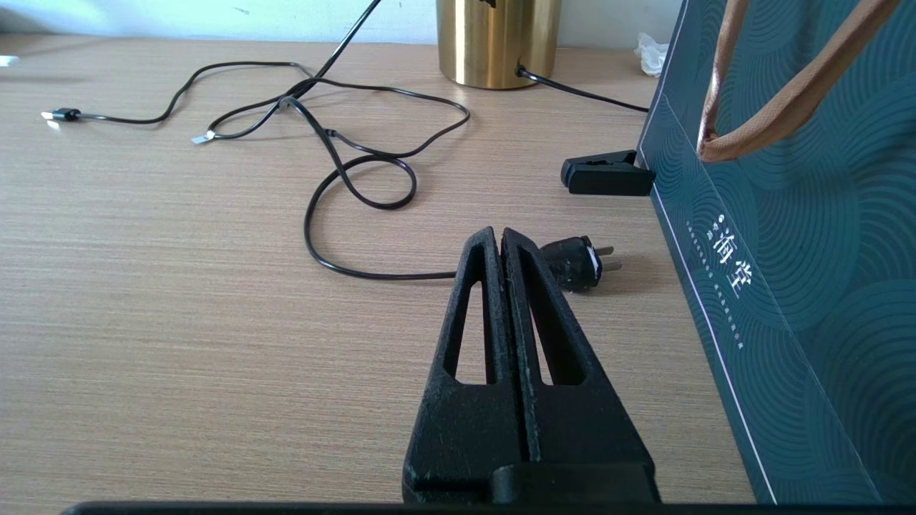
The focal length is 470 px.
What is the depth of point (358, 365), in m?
0.240
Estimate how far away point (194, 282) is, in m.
0.281
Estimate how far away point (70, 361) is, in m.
0.241
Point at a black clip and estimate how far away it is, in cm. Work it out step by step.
Pixel: (604, 175)
Endpoints: (560, 173), (654, 173)
Size in pixels = 654 - 560 = 94 px
True size ~ 6.7 cm
Distance from the camera = focal length * true size / size in pixels = 470 * 6.7 / 94 = 33.5 cm
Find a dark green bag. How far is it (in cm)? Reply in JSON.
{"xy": [781, 271], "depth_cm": 19.0}
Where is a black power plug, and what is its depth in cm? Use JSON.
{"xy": [572, 263], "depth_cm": 26.6}
